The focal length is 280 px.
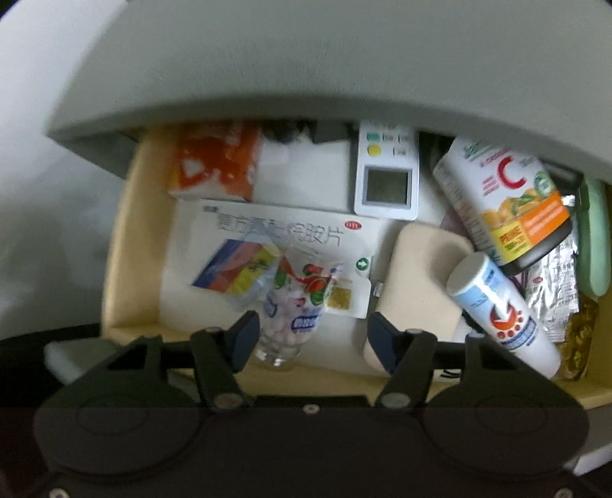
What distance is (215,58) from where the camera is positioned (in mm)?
122

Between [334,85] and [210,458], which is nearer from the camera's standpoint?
[210,458]

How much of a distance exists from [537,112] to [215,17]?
0.175 m

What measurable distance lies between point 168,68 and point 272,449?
0.187m

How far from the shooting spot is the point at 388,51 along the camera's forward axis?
4.16 inches

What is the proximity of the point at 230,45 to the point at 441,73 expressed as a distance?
107mm

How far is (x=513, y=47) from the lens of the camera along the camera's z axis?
0.075 m

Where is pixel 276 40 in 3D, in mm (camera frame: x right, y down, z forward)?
(-17, -101, 108)

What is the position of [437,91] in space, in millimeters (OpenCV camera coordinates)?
(67, -85, 124)

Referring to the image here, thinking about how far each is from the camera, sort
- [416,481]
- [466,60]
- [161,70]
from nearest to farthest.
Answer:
[416,481], [466,60], [161,70]

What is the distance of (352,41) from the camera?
104mm

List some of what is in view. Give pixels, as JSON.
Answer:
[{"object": "open drawer", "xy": [126, 245]}]

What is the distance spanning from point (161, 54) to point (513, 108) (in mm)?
201

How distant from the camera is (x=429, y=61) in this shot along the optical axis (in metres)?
0.104

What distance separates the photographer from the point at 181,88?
14.9 centimetres

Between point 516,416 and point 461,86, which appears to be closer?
point 516,416

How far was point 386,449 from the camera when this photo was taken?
1.57 inches

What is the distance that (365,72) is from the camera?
0.123 metres
